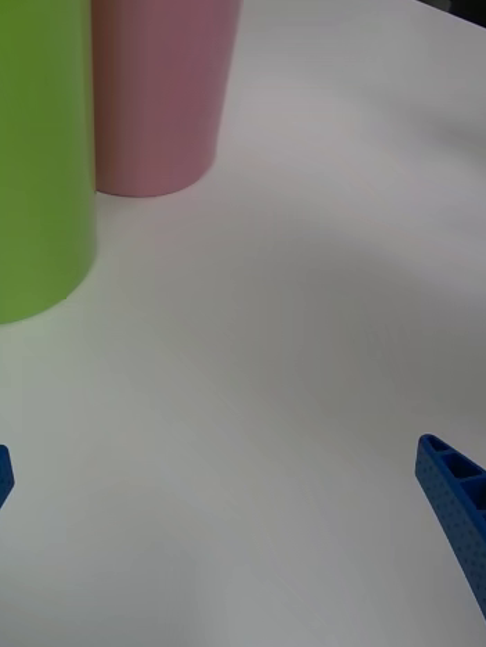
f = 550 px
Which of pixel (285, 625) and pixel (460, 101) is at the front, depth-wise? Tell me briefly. Pixel (285, 625) is the nearer one.
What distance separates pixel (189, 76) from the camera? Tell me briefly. Estimated at 0.379 m.
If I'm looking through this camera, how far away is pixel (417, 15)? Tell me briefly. Its depth is about 0.749 m.
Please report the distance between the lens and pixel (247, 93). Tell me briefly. The camera is 0.572 m from pixel (247, 93).
